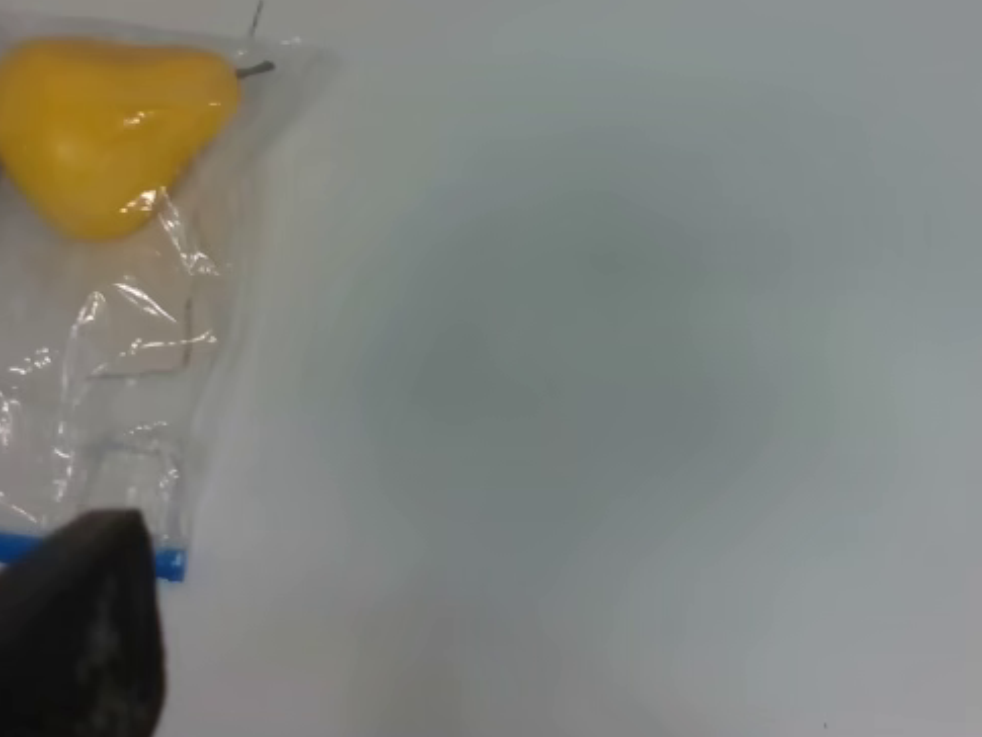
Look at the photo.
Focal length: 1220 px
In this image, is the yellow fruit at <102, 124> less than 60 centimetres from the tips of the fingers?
yes
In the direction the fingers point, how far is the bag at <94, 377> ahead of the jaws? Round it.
12 inches or so.
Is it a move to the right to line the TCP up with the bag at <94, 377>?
no
